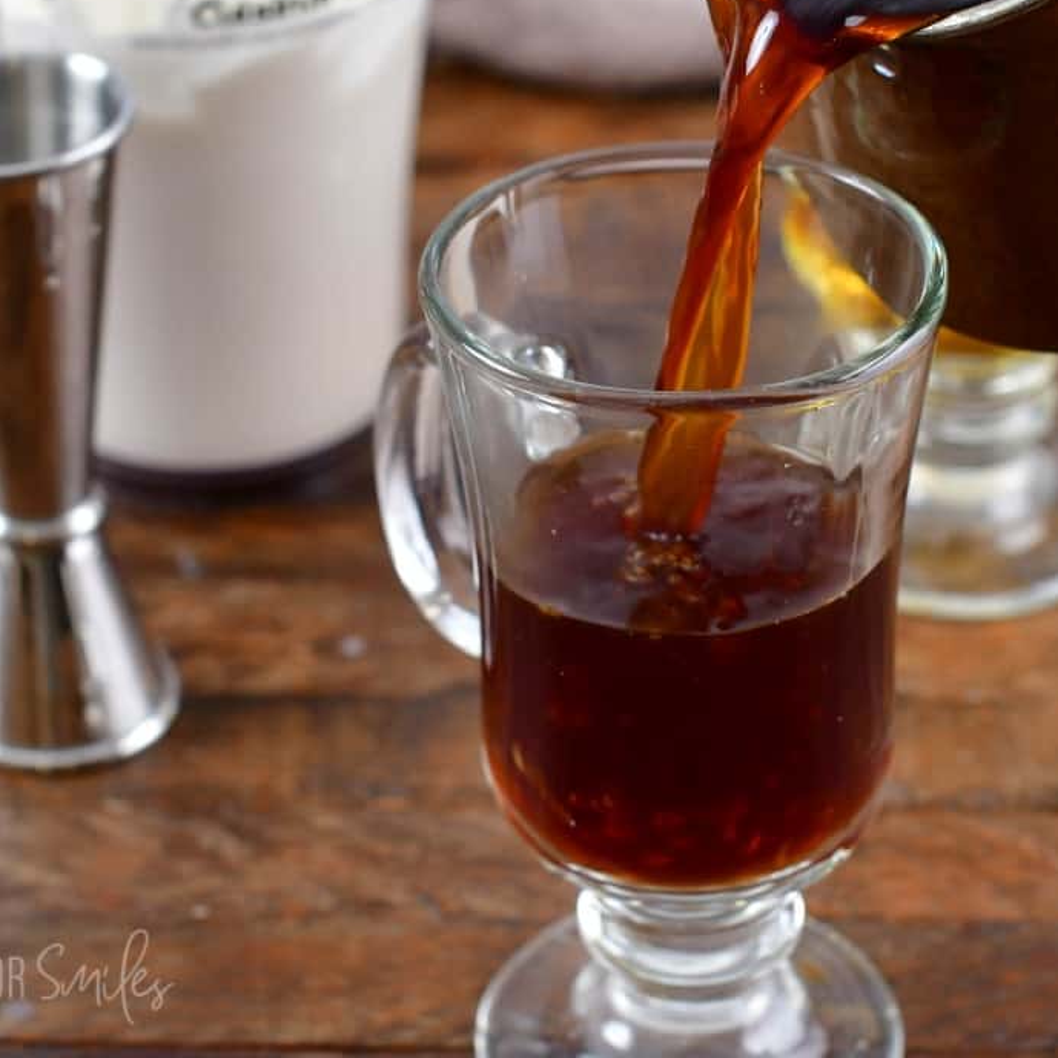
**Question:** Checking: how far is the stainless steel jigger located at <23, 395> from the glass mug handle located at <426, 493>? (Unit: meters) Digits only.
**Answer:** 0.076

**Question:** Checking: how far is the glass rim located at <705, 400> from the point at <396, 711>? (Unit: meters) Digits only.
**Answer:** 0.155

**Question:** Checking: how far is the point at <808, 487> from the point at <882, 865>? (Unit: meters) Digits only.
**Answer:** 0.099

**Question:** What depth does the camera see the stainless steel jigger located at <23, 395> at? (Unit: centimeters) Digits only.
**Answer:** 58.0

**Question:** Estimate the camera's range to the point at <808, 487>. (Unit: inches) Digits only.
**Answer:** 19.5

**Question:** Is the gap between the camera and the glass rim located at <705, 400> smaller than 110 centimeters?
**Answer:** yep

